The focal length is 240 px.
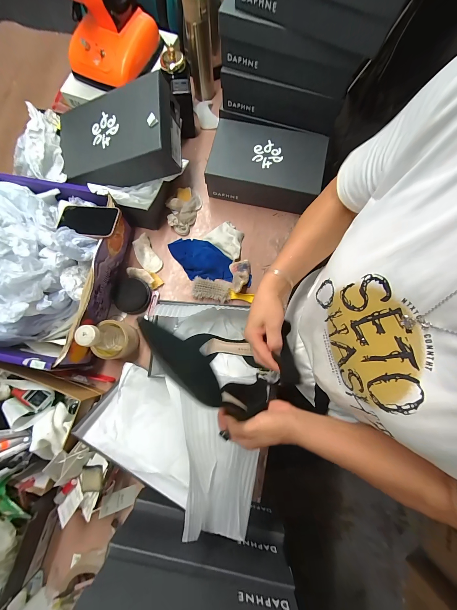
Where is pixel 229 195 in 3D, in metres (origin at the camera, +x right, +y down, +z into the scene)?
(0.001, -0.310, 0.690)

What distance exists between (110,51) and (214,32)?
14.58 inches

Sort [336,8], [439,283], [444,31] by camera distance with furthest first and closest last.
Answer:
[444,31] > [336,8] > [439,283]

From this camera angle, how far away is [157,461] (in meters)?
0.474

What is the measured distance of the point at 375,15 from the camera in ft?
1.362

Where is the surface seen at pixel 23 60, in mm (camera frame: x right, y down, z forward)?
(-643, -764, 756)

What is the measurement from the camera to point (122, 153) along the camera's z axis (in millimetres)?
547

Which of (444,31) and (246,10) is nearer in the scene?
(246,10)

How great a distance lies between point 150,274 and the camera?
0.652m

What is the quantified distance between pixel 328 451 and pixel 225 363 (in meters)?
0.304

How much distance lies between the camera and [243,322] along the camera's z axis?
0.628 m

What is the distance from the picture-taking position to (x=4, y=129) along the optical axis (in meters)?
0.837

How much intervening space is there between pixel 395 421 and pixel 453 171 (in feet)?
0.714

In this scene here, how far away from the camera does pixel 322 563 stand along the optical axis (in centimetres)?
108.5

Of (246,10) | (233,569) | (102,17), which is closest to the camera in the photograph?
(233,569)

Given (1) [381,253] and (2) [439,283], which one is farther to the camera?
(1) [381,253]

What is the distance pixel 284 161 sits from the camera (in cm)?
62.8

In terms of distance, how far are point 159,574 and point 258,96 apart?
971 mm

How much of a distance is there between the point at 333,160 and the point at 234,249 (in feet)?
2.054

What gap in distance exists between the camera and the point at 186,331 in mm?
590

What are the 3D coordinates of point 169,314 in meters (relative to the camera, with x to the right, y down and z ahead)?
(-0.129, 0.021, 0.526)

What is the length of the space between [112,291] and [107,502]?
47.2 cm

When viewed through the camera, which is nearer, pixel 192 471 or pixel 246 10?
pixel 192 471
